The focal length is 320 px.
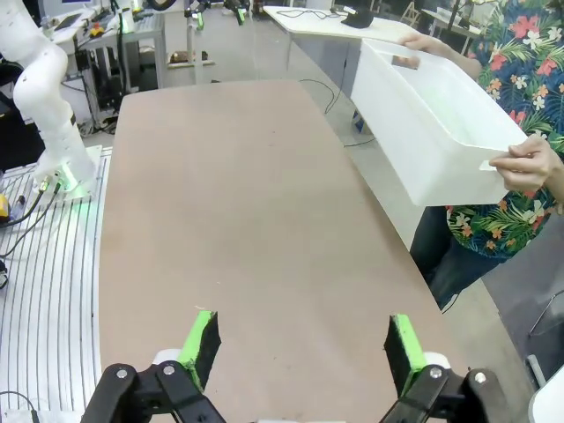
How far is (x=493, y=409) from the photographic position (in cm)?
6.3

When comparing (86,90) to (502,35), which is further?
(86,90)

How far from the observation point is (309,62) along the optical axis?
336.4 centimetres

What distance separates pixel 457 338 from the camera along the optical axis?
144.4 cm

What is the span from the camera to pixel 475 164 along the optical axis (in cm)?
38.5

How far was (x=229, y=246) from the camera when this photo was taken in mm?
586

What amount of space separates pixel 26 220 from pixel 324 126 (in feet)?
3.059

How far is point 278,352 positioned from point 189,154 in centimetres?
51.1

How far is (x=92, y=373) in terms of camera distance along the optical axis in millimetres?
516

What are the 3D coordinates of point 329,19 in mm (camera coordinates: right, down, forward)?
(307, -1318, 1737)

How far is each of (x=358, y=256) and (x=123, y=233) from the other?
0.467 meters

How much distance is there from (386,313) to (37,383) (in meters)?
0.740

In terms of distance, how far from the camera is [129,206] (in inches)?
24.42

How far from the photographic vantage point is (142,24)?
75.15 inches

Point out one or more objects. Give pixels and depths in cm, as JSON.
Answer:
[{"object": "basket", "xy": [435, 136], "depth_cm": 39.3}]

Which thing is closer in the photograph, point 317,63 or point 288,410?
point 288,410

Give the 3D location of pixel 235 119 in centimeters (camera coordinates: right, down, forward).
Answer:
(-13.0, -29.2, 85.0)

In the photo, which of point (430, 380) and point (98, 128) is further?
point (98, 128)
